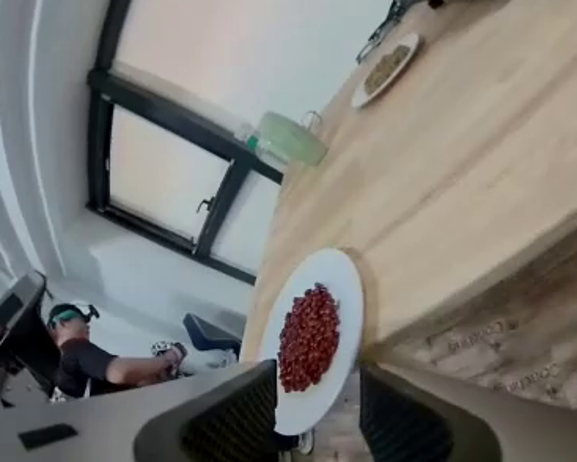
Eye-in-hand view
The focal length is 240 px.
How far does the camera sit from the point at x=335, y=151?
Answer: 36.2 centimeters
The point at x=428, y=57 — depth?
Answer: 22.5 centimeters
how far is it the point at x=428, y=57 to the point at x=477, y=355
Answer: 80.0 centimeters
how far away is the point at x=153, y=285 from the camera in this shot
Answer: 149.7 centimeters
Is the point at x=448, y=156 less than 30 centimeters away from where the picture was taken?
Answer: yes
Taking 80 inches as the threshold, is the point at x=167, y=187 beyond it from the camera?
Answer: no
